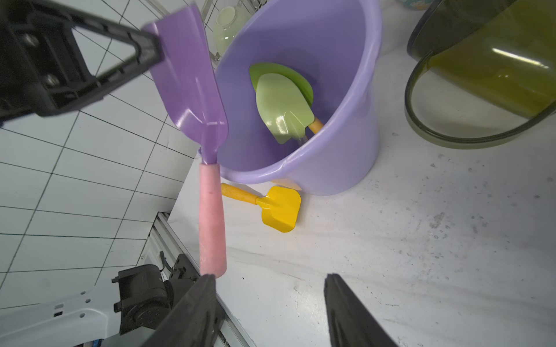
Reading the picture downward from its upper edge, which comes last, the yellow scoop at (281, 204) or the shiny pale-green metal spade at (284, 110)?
the yellow scoop

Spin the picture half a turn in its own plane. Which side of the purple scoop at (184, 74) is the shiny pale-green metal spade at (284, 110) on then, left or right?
left

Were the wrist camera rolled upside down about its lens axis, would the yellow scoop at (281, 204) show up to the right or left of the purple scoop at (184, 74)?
left

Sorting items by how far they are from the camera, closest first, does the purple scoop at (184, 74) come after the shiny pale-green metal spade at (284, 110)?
no

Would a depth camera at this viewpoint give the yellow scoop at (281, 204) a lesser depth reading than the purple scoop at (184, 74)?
no

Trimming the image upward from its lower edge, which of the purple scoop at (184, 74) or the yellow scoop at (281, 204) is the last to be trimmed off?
the purple scoop

